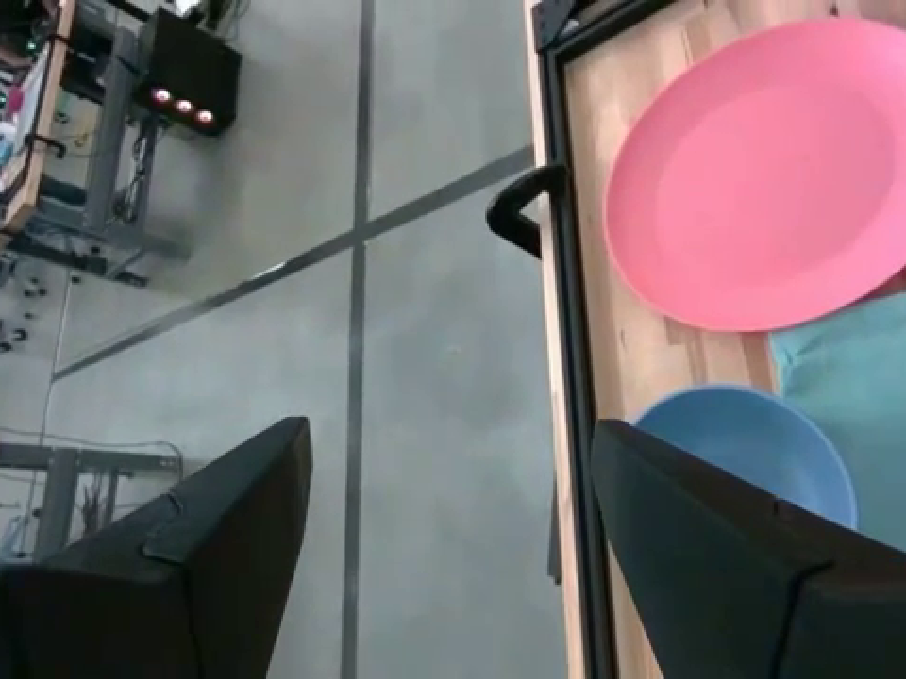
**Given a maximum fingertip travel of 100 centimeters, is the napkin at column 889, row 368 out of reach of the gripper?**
no

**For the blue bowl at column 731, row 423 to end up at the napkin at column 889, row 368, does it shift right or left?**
right

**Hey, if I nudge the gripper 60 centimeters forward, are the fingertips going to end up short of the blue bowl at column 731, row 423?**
no

